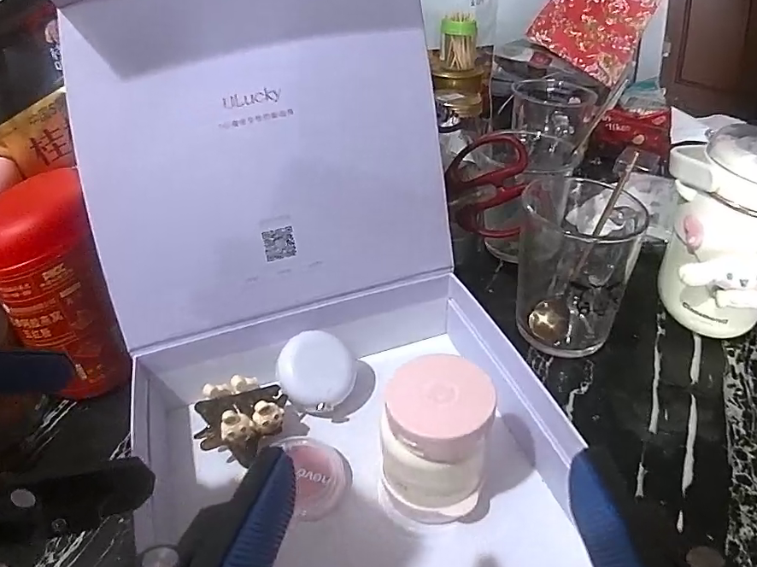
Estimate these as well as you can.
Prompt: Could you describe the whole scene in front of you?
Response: An open pale box holding a pink-lidded container, a round white case, a small pink round item and a brown hair clip sits on a dark marbled surface. Around it are clear glasses, red-handled scissors, a red-lidded container and a white bottle with a character design. My blue-and-black gripper fingers show at the bottom of the view.

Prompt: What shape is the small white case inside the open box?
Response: Round

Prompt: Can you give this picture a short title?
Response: Open gift box on a cluttered table

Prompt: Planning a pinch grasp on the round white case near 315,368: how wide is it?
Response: Just about 5.1 centimeters.

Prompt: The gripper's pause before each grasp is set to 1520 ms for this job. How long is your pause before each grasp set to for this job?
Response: My pause before each grasp is set to 1520 ms.

